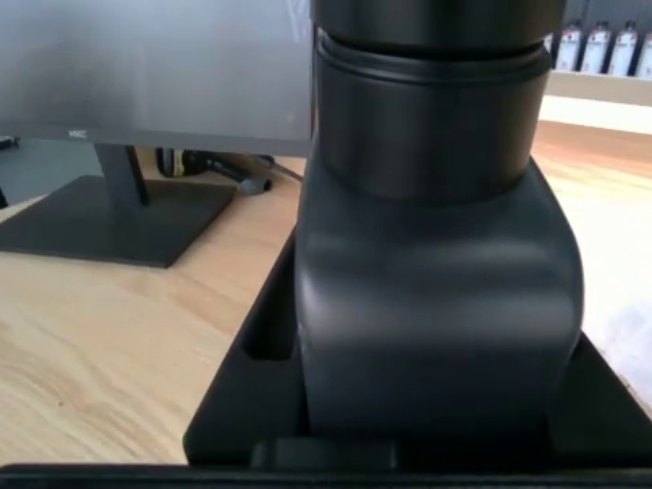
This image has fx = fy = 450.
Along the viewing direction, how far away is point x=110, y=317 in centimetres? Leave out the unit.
41
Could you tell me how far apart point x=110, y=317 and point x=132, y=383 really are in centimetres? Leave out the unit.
9
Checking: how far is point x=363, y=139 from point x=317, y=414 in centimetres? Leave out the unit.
4
